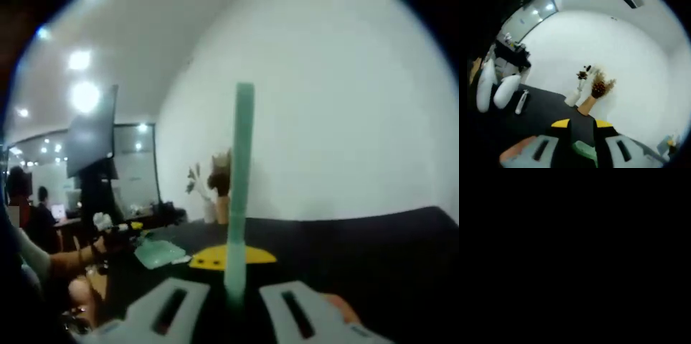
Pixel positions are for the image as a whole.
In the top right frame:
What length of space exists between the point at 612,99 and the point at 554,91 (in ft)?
1.85

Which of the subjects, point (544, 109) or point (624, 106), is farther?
point (624, 106)

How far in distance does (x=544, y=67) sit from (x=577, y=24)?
889 millimetres

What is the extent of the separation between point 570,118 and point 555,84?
1.665ft

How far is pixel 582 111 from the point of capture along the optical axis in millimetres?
478

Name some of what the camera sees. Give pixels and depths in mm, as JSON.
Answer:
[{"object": "small white tube", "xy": [521, 101], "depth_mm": 130}, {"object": "white vase", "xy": [573, 97], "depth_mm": 486}, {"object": "pine cone", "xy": [594, 95], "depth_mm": 517}, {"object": "black table", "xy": [544, 105], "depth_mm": 236}]

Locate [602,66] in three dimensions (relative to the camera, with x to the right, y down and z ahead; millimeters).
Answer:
(197, -182, 695)

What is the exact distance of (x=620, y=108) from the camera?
0.59 m

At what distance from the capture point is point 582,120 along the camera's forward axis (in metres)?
0.37

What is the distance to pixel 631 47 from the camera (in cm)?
70.7

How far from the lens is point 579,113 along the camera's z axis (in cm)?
46.9

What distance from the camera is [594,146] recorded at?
17.1 cm

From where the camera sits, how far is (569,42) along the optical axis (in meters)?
0.83

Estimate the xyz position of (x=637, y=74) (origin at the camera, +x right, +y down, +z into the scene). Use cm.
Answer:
(59.6, -11.2, 62.6)

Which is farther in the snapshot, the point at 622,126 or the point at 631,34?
the point at 631,34

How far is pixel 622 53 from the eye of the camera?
0.70 m

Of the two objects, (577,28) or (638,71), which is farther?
(577,28)

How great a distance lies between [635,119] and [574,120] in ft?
2.14
